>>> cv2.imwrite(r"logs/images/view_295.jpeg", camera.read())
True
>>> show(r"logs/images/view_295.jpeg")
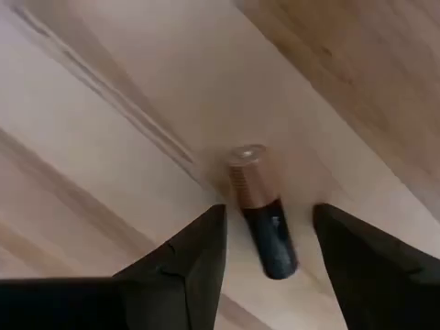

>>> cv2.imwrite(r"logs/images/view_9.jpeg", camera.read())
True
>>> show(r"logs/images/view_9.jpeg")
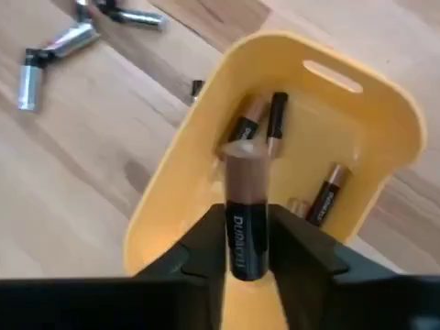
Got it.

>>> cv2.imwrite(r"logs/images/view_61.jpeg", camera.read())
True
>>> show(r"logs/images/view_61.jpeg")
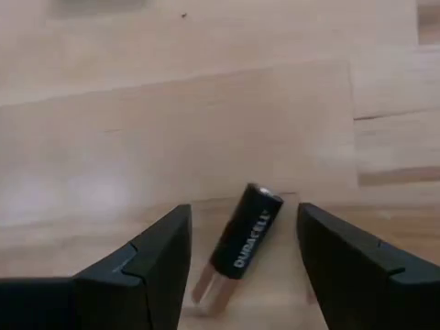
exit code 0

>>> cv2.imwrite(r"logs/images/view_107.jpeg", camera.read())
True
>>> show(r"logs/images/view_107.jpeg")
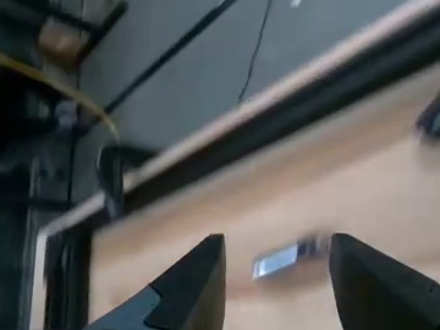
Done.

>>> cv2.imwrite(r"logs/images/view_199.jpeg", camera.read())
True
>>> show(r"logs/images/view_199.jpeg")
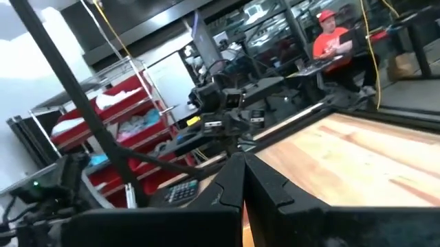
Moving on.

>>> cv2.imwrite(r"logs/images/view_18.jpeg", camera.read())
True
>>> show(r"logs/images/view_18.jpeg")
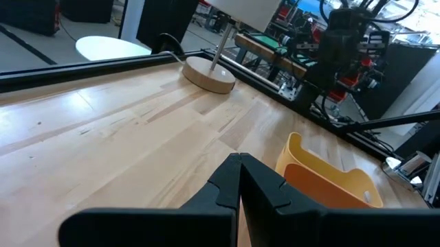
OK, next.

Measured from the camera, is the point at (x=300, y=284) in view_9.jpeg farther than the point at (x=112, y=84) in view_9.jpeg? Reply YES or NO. NO
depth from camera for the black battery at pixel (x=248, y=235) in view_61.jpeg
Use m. Approximately 0.110 m
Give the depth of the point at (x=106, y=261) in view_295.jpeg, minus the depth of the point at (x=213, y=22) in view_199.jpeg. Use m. -3.286 m
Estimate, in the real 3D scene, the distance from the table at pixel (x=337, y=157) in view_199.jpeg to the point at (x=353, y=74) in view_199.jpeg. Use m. Approximately 2.669 m
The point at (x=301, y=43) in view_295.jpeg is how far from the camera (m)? Approximately 0.083 m
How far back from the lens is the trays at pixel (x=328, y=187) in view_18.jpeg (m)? Approximately 0.315 m
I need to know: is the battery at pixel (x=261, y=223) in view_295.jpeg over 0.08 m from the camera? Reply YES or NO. YES
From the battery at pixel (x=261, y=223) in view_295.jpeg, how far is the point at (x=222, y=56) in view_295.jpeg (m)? Approximately 0.057 m
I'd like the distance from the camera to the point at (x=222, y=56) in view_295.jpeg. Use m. Approximately 0.089 m
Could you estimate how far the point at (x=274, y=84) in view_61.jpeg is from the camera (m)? Approximately 0.110 m
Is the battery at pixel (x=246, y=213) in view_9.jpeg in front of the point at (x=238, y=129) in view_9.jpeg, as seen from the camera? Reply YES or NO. YES
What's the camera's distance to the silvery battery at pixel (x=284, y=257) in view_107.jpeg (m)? Approximately 0.232 m
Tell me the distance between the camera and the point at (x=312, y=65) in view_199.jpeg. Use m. Approximately 2.528 m
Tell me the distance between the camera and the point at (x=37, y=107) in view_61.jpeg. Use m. Approximately 0.125 m
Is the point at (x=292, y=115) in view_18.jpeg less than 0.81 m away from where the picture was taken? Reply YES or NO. YES
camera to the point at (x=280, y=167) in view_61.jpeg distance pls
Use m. Approximately 0.113 m
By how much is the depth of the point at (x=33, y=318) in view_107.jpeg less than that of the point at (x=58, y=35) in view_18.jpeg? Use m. 1.693 m
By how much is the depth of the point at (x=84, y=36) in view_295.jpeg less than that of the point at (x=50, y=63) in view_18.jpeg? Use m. 1.711 m
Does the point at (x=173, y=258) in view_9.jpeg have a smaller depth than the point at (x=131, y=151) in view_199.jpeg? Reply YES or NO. YES
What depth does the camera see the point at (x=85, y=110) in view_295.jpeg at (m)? Approximately 0.106 m
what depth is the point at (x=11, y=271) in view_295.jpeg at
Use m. Approximately 0.155 m
